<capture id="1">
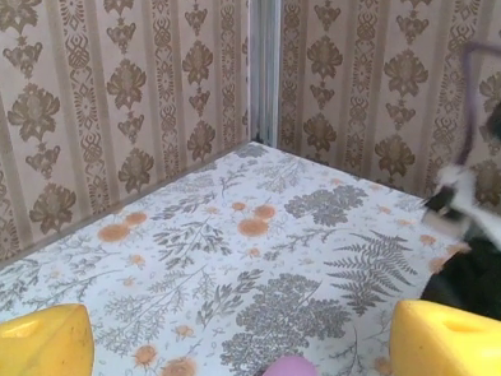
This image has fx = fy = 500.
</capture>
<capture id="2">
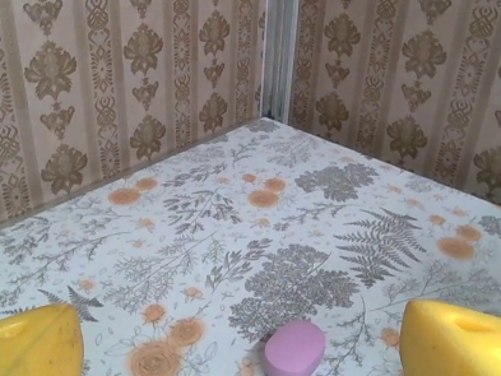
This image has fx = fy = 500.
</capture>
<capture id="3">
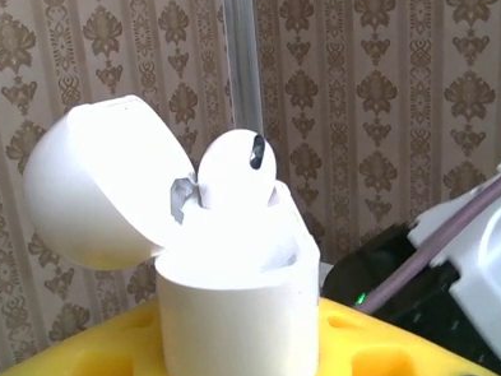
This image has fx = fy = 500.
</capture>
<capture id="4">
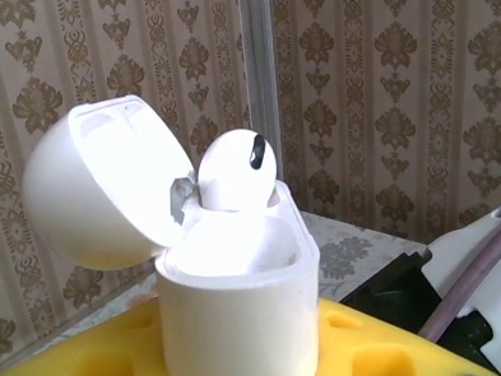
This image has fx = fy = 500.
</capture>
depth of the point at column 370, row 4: 751 mm
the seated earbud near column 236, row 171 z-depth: 86 mm
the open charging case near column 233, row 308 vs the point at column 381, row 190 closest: The open charging case near column 233, row 308
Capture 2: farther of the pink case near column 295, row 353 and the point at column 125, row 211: The point at column 125, row 211
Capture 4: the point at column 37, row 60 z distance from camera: 604 mm
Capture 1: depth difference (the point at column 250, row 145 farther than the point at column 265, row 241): 248 mm
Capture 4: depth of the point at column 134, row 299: 728 mm
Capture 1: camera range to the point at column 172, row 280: 573 mm
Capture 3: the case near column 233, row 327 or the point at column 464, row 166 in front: The case near column 233, row 327
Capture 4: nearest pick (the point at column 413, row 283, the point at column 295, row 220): The point at column 295, row 220
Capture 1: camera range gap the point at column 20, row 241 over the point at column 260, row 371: 173 mm
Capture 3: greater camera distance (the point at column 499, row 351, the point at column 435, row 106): The point at column 435, row 106
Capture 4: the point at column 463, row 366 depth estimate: 71 mm
